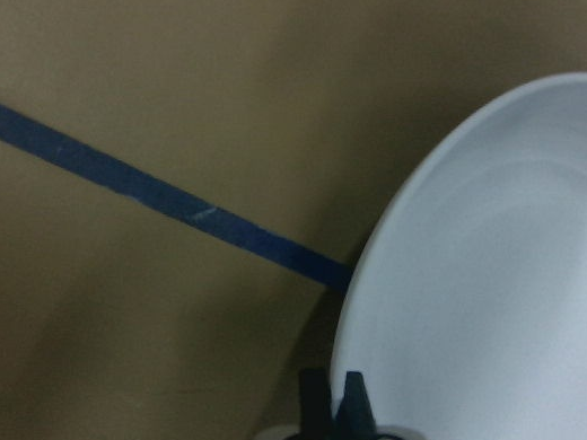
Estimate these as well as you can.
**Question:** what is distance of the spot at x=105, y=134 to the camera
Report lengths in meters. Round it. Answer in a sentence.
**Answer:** The depth of the spot at x=105, y=134 is 0.16 m.

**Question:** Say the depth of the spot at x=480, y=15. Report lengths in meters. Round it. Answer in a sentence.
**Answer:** The spot at x=480, y=15 has a depth from the camera of 0.18 m.

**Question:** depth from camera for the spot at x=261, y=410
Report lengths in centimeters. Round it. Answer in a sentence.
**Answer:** Measured from the camera, the spot at x=261, y=410 is 20 cm away.

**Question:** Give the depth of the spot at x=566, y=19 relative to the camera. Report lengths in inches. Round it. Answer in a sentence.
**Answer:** The distance from the camera to the spot at x=566, y=19 is 8 in.

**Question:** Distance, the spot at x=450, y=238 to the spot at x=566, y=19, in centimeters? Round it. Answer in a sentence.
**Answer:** As the crow flies, the spot at x=450, y=238 to the spot at x=566, y=19 is 9 cm.

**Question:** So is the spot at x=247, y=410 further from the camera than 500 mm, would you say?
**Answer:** no

